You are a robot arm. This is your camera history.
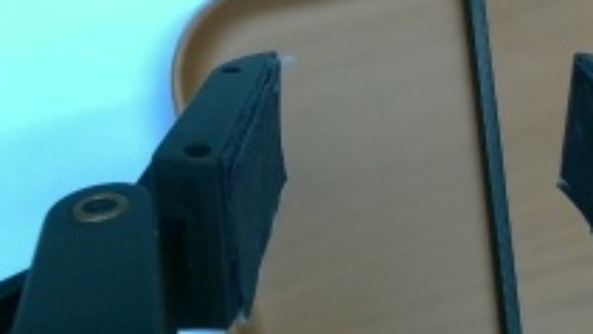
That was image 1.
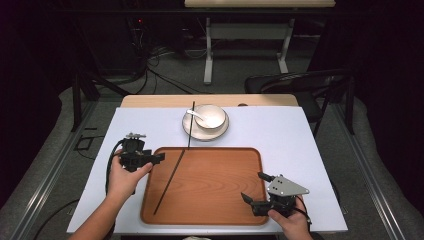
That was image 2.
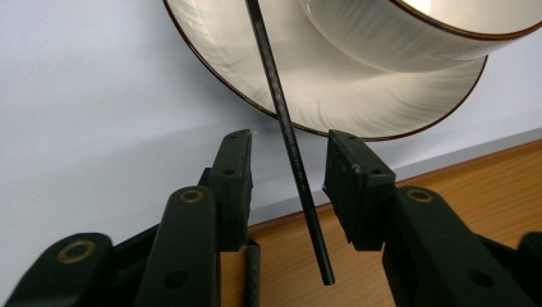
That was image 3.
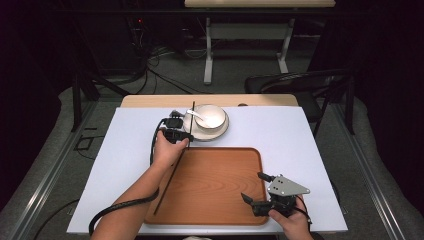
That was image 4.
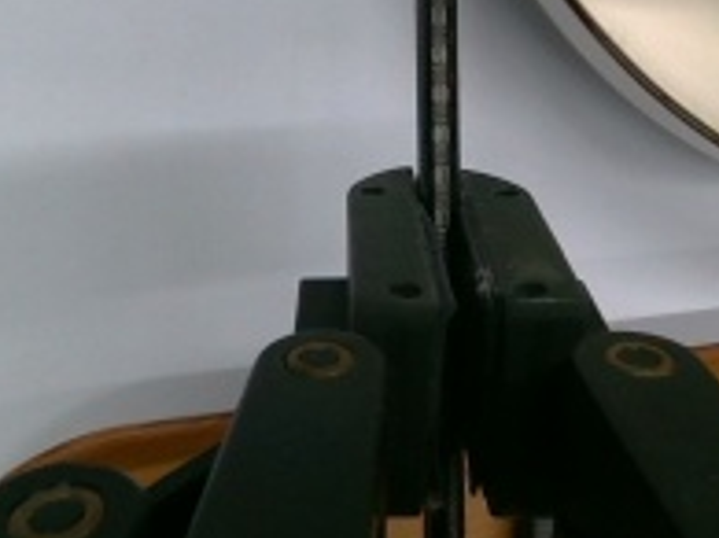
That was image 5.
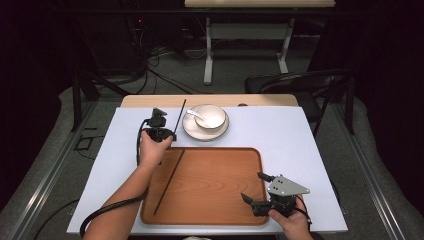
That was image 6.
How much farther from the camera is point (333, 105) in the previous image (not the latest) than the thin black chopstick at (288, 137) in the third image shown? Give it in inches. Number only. 1.4
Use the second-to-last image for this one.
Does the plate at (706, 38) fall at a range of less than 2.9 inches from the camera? No.
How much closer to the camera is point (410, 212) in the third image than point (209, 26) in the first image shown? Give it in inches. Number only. 4.6
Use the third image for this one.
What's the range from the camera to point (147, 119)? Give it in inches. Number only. 5.0
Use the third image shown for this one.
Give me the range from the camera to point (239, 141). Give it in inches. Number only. 3.6
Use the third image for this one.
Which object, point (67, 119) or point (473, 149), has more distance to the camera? point (473, 149)
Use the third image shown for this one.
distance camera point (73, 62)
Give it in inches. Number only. 4.9
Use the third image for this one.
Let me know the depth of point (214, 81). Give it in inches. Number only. 5.5
